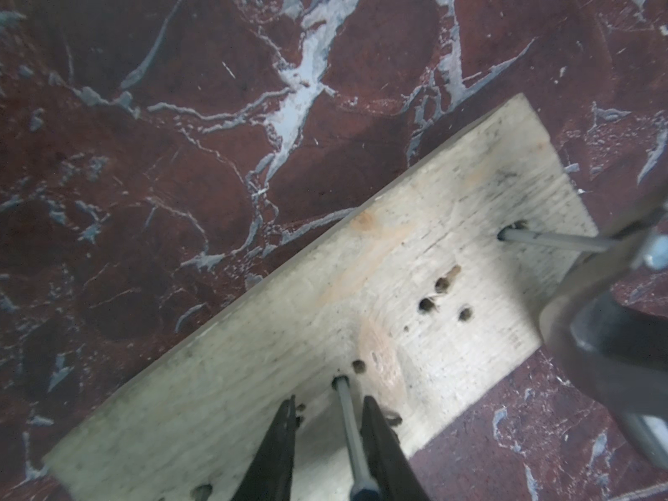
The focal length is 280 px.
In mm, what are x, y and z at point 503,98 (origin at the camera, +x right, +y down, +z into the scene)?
(87, -73, 145)

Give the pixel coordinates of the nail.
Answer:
[556,240]

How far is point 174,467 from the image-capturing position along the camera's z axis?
93 millimetres

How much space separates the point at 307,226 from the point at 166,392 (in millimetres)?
81

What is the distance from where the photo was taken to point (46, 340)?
0.401ft

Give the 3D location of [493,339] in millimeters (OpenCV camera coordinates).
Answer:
(59, 31, 106)

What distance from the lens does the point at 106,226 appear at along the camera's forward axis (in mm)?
124

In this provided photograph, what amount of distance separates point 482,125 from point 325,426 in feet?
0.377

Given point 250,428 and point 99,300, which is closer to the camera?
point 250,428

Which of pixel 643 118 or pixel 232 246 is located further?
pixel 643 118

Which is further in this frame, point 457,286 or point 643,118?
point 643,118

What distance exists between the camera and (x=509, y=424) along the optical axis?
6.02 inches

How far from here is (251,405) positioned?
0.095m

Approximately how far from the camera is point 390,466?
0.066 meters

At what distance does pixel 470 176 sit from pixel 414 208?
24 millimetres

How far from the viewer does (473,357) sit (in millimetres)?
105

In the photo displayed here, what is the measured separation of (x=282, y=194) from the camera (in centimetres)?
13.3

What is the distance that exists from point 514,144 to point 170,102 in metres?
0.144
